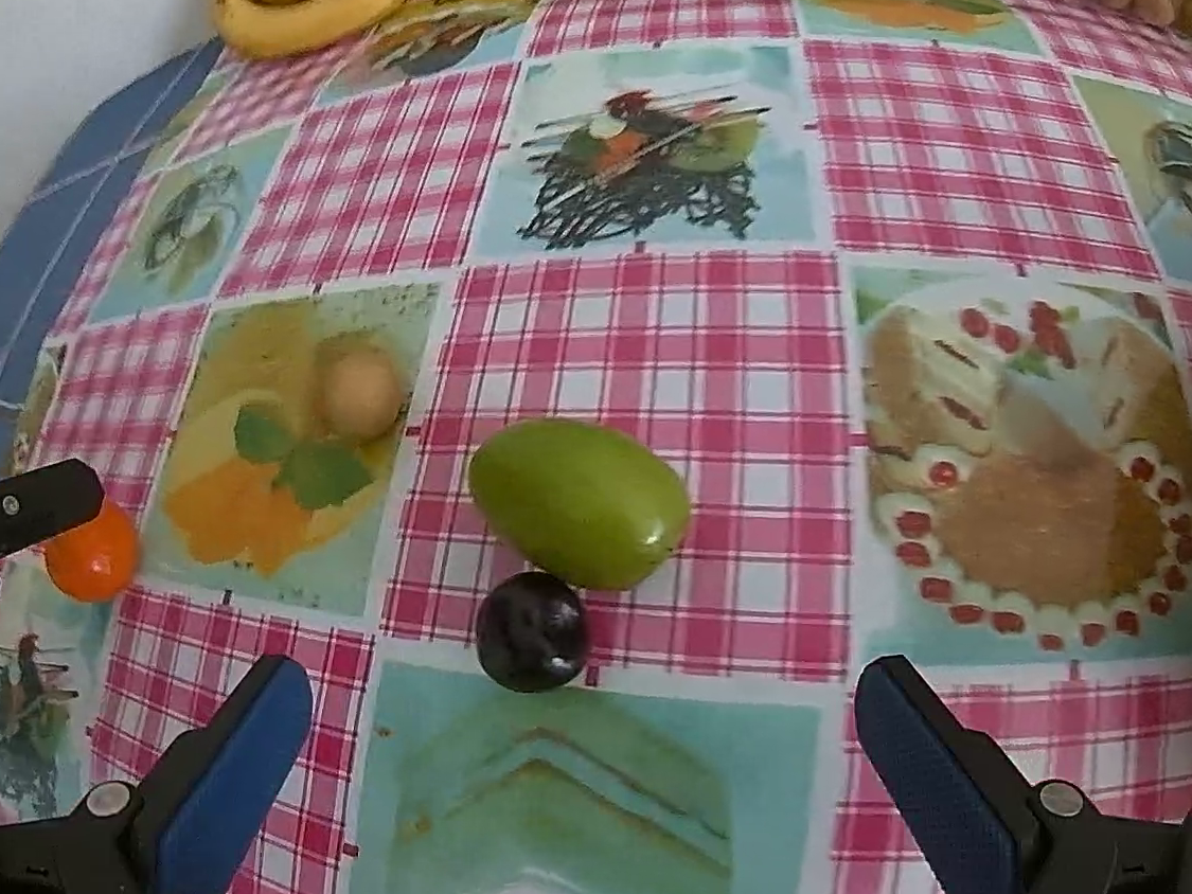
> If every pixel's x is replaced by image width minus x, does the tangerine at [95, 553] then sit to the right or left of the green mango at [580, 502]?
Right
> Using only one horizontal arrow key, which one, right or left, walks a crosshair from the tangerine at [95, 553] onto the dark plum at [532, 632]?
Right
